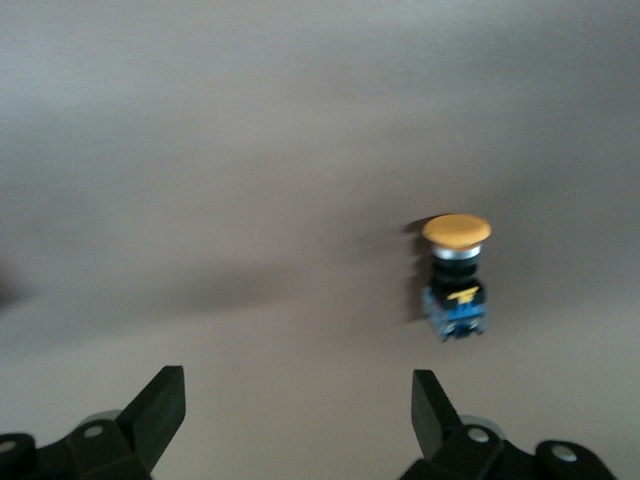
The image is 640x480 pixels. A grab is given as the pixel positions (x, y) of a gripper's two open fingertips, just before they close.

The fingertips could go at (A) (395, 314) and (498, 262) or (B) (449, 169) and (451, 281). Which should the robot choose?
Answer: A

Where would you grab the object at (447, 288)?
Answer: [[411, 278], [483, 263]]

